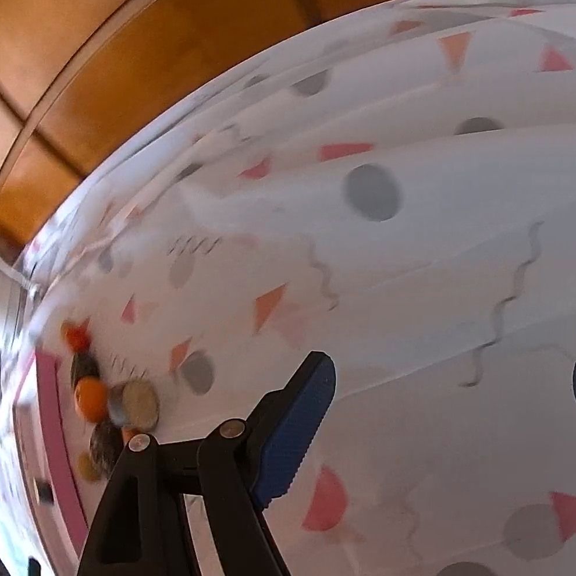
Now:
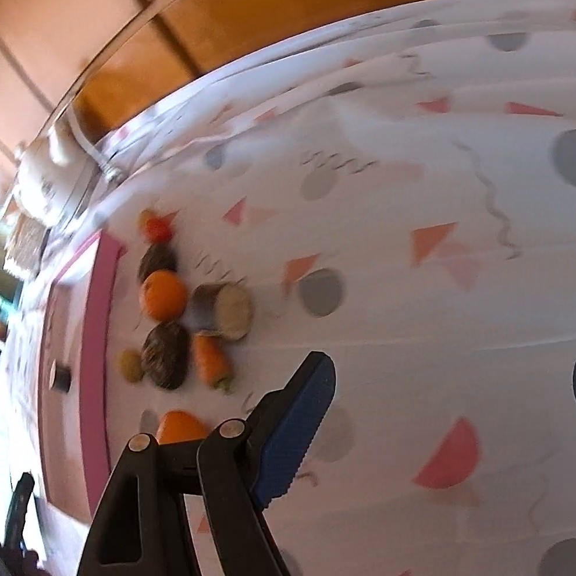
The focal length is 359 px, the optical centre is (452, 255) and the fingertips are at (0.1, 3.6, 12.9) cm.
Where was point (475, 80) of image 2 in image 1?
[294, 130]
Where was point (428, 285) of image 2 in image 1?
[270, 350]
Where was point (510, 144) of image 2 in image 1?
[312, 196]
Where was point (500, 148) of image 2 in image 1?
[306, 202]
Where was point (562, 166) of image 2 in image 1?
[360, 204]
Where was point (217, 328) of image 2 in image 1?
[131, 421]
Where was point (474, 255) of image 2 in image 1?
[301, 313]
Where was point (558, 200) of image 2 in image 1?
[367, 238]
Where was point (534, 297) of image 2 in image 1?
[359, 342]
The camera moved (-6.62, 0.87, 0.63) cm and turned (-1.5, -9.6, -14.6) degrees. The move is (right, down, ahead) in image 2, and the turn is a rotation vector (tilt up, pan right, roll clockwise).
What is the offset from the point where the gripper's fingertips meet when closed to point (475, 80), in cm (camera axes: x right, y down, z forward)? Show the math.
Match in image 1: (294, 130)
Lens distortion: too large to triangulate
Depth by eye ≈ 23.1 cm
Right of the camera ≈ 1.6 cm
Down from the camera ≈ -12.4 cm
Offset = (right, down, depth) - fingertips = (1.6, -12.4, 23.1) - (0.1, 3.6, 12.9) = (1.5, -16.0, 10.2) cm
Between the fingers? no
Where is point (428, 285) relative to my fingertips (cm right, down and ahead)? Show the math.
Match in image 1: (270, 350)
Lens distortion: too large to triangulate
Depth by eye ≈ 18.5 cm
Right of the camera = (x - centre x) · depth / focal length = (428 - 452) · 18.5 / 359 = -1.2 cm
Down from the camera = (y - centre y) · depth / focal length = (285 - 255) · 18.5 / 359 = 1.5 cm
Offset = (right, down, depth) - fingertips = (-1.2, 1.5, 18.5) - (0.1, 3.6, 12.9) = (-1.3, -2.1, 5.6) cm
Between the fingers? no
